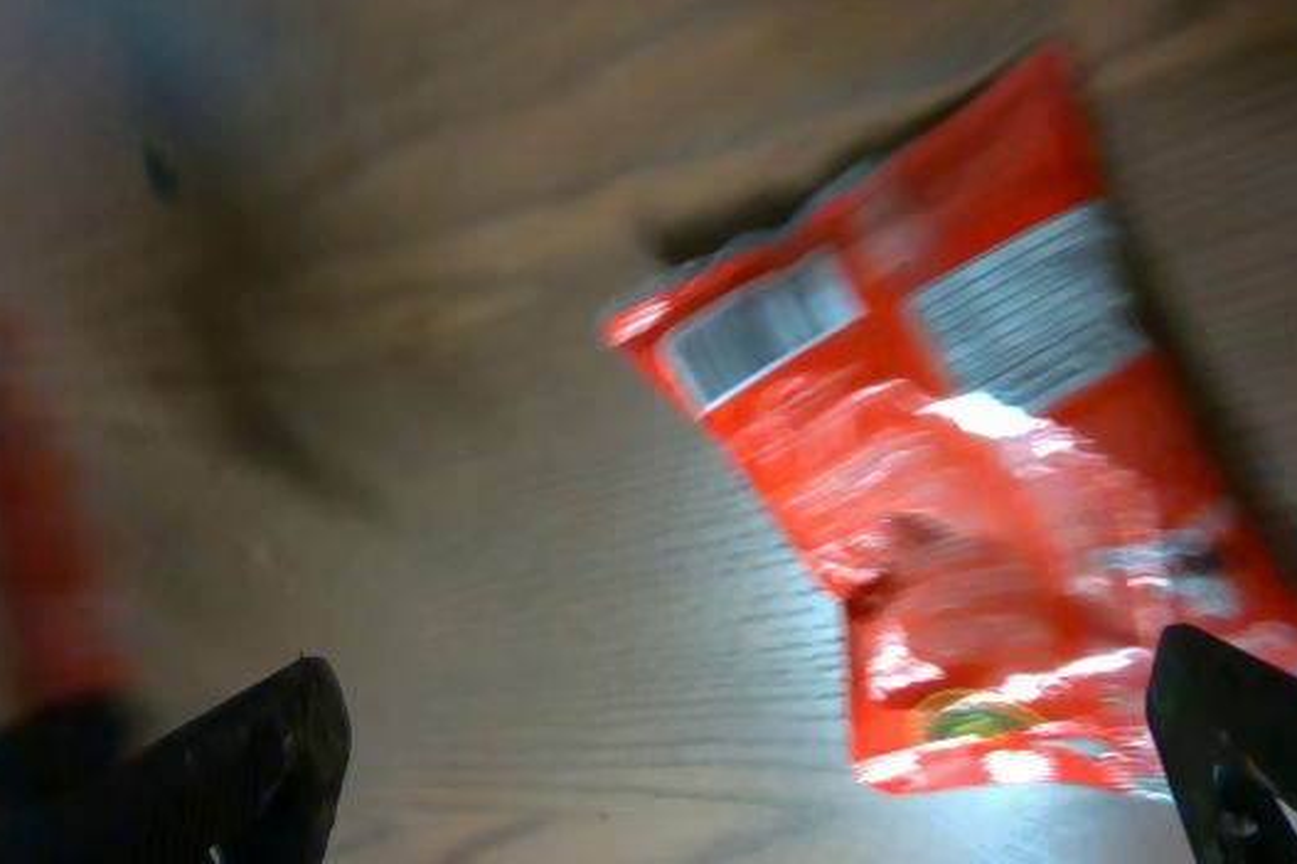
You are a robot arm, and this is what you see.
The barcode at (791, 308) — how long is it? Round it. The longest visible dimension of the barcode at (791, 308) is 4 cm.
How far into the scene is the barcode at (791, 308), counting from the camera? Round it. The range from the camera to the barcode at (791, 308) is 17 cm.
